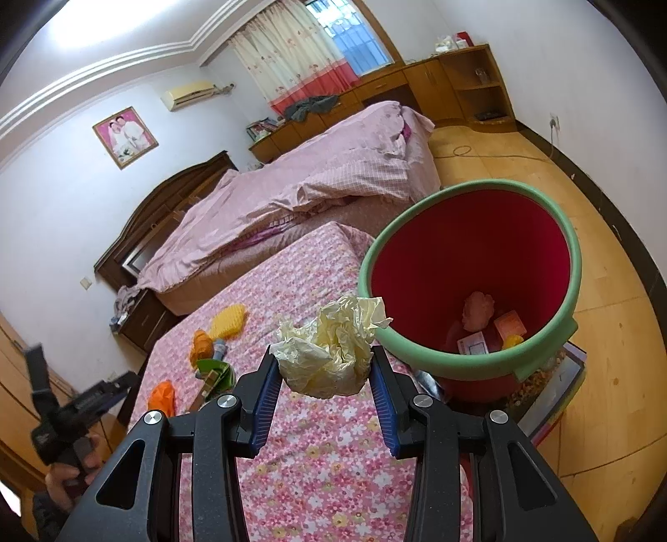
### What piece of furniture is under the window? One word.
Cabinet

### Tell me the distance between the camera and the spot at pixel (x=172, y=89).
Along the camera's viewing axis, the spot at pixel (x=172, y=89) is 1.96 meters out.

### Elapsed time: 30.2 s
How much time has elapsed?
The elapsed time is 30.2 s.

### In this picture, how far from the camera is the green wrapper at pixel (x=214, y=369)?
The camera sees the green wrapper at pixel (x=214, y=369) at a depth of 0.33 meters.

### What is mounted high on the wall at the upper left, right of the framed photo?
An air conditioner

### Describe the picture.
A gripper holds a crumpled pale yellow wrapper over a pink floral cloth in a bedroom, with a red and green bin to the right and a bed behind.

